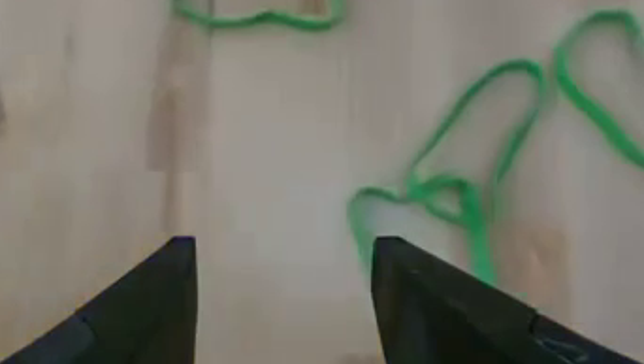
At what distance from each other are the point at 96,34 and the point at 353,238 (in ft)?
0.41

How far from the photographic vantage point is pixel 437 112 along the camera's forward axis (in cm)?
24.1

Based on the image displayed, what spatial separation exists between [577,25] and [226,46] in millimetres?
139

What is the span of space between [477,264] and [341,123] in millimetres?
71

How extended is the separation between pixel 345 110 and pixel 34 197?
12.2 cm

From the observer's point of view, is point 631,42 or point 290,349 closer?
point 290,349

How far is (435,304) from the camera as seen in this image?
84 mm

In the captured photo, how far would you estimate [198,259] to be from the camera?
0.719 ft

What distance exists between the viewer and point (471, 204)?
0.775ft

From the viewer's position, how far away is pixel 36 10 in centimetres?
22.6

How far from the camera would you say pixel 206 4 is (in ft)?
0.78

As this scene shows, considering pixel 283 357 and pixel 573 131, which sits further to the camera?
pixel 573 131

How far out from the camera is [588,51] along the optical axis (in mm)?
254

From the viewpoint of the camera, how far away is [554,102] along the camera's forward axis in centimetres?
24.8

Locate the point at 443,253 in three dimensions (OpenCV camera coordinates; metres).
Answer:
(0.043, 0.026, 0.232)

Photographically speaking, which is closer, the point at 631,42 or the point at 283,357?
the point at 283,357

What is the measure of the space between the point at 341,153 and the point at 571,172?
0.283 ft

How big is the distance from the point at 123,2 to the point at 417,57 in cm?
11.8

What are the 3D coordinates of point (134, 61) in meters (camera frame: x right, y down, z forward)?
(-0.073, -0.047, 0.228)

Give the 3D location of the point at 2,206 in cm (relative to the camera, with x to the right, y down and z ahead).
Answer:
(-11.8, 0.9, 21.2)

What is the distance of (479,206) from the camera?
9.31 inches
